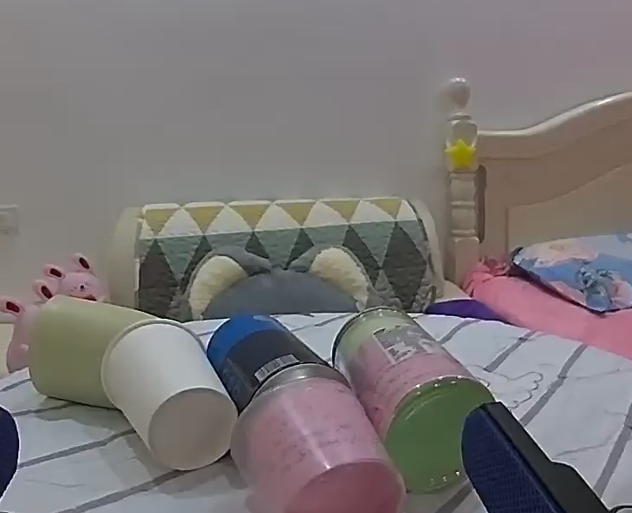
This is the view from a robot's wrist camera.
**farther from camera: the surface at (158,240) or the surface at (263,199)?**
The surface at (263,199).

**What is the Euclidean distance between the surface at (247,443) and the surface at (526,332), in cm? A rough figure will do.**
35cm.

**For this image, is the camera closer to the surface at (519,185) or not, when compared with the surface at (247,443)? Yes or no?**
No.

